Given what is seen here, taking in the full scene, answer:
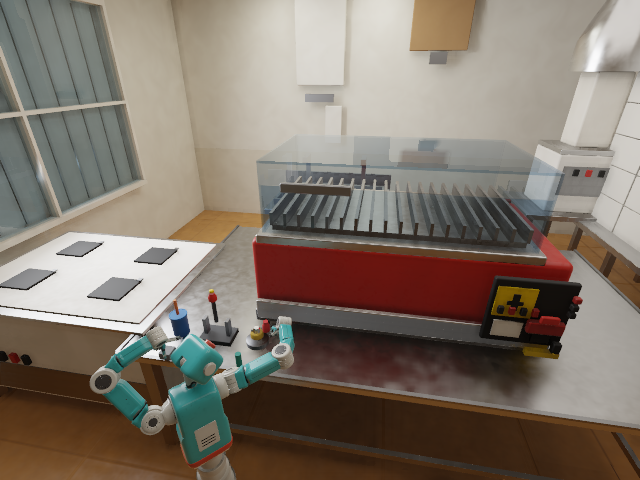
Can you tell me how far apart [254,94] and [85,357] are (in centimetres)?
396.3

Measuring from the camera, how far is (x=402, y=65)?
4344 millimetres

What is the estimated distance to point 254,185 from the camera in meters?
5.43

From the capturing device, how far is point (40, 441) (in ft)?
7.09

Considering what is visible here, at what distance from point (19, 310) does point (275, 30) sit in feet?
13.63

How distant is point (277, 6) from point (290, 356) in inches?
178.14

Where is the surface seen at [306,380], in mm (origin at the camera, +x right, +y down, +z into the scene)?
(-63, 654, 1572)

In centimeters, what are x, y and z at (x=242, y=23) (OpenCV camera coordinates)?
(-102.1, -285.2, 444.9)

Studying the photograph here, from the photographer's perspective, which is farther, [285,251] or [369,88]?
[369,88]

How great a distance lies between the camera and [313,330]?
6.211 feet

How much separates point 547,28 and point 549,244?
3.63 m

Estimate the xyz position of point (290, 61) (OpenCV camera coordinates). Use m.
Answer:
(-0.397, -2.405, 4.549)

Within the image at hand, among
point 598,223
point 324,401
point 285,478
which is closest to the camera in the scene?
point 285,478

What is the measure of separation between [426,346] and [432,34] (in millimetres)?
3856

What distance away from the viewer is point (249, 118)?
4.98 m

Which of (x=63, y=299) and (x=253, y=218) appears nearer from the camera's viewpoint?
(x=63, y=299)

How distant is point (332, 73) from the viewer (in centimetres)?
444.4

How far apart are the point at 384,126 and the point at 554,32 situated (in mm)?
2156

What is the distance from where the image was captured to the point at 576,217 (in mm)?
3024

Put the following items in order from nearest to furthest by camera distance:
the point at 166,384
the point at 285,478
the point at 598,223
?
1. the point at 285,478
2. the point at 166,384
3. the point at 598,223

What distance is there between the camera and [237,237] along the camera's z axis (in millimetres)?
2957

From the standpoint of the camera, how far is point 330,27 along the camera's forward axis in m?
4.22

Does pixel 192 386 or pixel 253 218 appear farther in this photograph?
pixel 253 218
